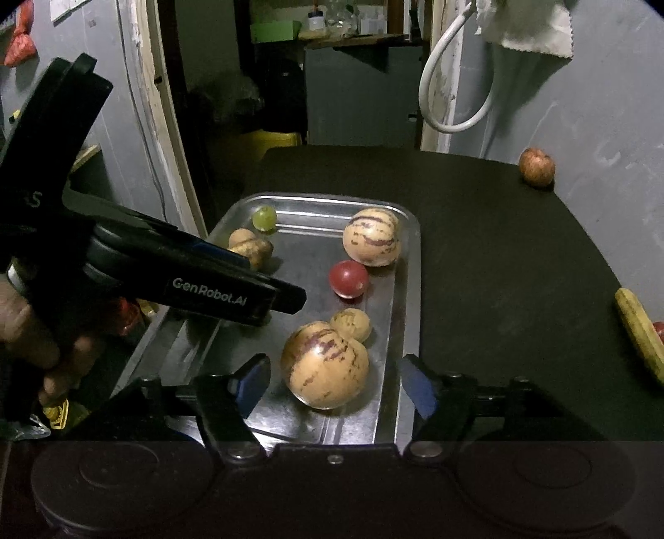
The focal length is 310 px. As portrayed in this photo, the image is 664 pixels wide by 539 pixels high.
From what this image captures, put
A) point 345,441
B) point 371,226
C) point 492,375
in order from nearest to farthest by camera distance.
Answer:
point 345,441, point 492,375, point 371,226

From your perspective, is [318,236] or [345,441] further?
[318,236]

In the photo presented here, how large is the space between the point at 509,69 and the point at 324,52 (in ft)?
2.059

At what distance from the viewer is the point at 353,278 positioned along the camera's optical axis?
242 mm

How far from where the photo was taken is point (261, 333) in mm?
239

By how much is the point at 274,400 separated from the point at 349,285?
0.104m

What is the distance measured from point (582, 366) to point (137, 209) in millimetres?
1122

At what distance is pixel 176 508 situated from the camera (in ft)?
0.113

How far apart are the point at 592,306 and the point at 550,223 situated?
0.145 metres

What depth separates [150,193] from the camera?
81.0cm

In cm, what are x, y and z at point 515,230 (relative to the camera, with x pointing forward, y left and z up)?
(33.0, -21.8, 6.8)

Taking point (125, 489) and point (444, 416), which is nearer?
point (125, 489)

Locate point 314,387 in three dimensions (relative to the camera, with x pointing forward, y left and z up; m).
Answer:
(0.142, 0.010, -0.048)

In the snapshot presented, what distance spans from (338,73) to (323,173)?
744 mm

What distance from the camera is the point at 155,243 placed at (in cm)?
10.5

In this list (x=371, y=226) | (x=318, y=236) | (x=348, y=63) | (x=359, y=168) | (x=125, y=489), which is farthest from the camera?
(x=348, y=63)

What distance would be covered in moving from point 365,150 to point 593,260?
37.9 centimetres

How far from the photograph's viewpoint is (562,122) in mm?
351

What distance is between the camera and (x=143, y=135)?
2.205 ft

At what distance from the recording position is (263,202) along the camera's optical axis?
0.349 meters

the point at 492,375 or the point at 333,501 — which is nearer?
the point at 333,501

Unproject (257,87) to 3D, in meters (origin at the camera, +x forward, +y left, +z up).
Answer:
(1.361, 0.417, 1.048)

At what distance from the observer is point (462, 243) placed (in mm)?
311
